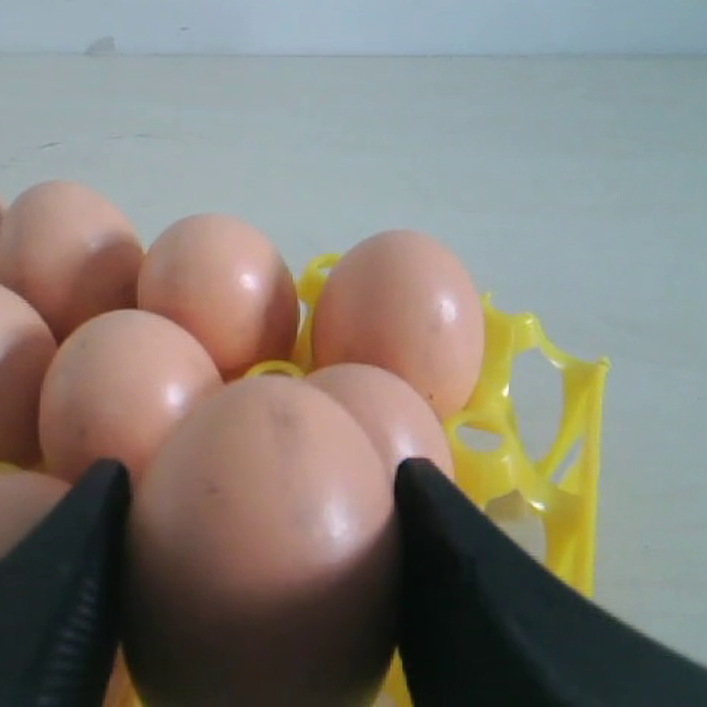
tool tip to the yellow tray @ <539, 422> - 0.134 m
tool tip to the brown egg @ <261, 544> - 0.031 m
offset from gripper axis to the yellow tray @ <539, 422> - right 0.084 m / down 0.037 m
